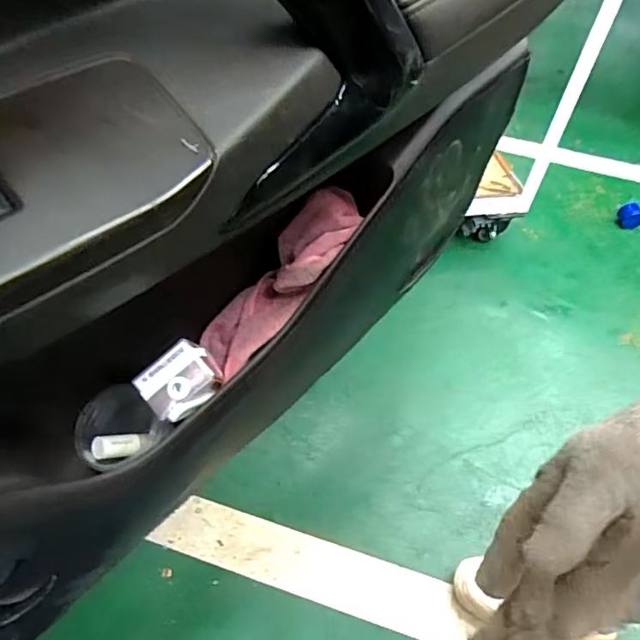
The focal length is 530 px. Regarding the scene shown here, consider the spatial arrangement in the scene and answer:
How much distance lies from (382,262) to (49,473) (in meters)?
0.328

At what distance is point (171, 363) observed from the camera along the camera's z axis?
0.385 metres

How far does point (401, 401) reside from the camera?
115.2 cm

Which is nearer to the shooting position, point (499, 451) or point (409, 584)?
point (409, 584)

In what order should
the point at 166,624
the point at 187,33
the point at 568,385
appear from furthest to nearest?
the point at 568,385 → the point at 166,624 → the point at 187,33

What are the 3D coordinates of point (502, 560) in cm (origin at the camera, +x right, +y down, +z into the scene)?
(11.6, 15.3, 33.5)

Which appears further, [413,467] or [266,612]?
[413,467]

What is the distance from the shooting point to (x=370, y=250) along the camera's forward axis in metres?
0.462

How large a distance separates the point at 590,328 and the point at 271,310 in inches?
45.12

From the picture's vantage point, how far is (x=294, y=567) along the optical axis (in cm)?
91.4

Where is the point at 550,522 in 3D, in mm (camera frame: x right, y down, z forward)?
(130, 114, 296)

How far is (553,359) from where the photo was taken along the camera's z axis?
49.54 inches

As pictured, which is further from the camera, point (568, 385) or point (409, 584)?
point (568, 385)

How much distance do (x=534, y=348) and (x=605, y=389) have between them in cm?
17.7

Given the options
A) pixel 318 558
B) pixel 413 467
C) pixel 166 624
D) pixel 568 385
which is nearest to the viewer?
pixel 166 624

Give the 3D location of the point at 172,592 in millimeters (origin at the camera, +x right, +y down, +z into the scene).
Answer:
(-244, 450, 868)

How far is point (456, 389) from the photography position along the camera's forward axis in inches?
46.50

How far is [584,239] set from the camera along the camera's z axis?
1578 mm

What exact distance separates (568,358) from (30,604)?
1.209 meters

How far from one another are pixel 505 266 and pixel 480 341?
0.900ft

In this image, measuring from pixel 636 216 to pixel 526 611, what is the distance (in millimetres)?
1595

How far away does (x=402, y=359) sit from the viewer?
1.218 meters

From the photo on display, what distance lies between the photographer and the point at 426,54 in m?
0.319
